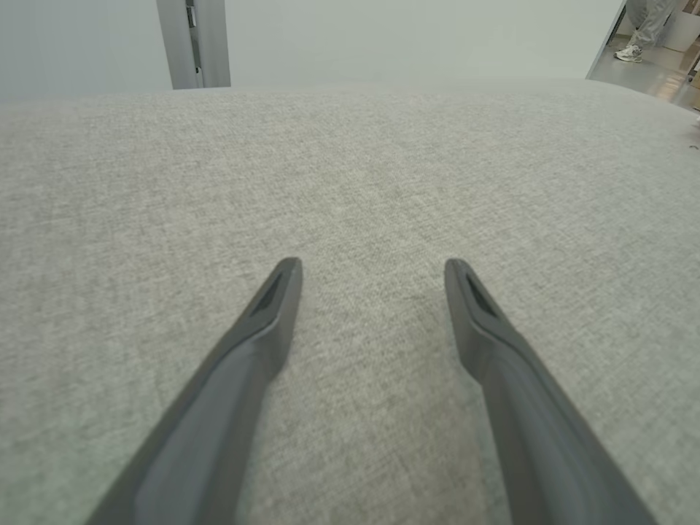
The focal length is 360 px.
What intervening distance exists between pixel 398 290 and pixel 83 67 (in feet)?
1.612

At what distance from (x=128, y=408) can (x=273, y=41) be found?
531 millimetres

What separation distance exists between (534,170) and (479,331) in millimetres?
200

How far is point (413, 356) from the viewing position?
0.131 meters

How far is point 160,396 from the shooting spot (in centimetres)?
11.2

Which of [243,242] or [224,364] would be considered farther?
[243,242]

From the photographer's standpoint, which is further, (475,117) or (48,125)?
(475,117)

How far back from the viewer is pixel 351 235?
7.10 inches

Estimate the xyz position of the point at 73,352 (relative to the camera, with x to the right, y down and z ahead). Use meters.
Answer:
(-0.092, 0.030, 0.119)

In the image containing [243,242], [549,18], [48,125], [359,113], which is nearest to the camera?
[243,242]

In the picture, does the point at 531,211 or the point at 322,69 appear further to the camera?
the point at 322,69

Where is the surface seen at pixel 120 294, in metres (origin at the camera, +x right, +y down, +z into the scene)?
(-0.088, 0.012, 0.139)

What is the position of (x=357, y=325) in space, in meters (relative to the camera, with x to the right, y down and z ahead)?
(0.003, 0.024, 0.139)

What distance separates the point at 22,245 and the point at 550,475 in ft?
0.667

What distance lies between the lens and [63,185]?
0.596 feet

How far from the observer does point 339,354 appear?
0.129m

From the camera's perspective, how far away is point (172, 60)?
0.452 metres

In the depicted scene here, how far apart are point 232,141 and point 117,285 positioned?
13.2 centimetres

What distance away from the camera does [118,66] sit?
0.427 metres

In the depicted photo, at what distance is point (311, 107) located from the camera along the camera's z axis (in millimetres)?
295

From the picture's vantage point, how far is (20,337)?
0.120 meters

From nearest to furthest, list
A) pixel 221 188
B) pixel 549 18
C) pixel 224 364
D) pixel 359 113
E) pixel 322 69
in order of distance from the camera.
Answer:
pixel 224 364 → pixel 221 188 → pixel 359 113 → pixel 322 69 → pixel 549 18

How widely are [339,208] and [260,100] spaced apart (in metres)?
0.158
